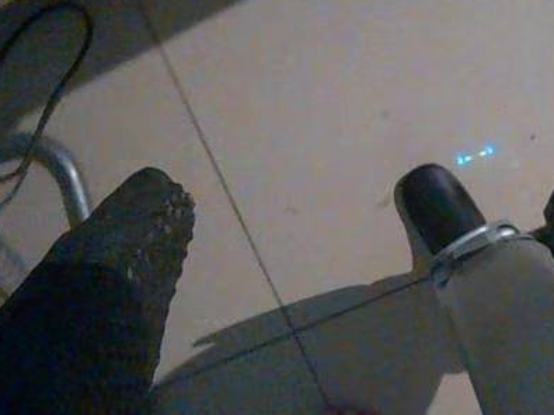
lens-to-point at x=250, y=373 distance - 711 millimetres
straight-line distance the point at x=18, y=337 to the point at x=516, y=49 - 620 millimetres
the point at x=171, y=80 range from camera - 667 millimetres
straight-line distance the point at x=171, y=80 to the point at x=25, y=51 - 187 millimetres
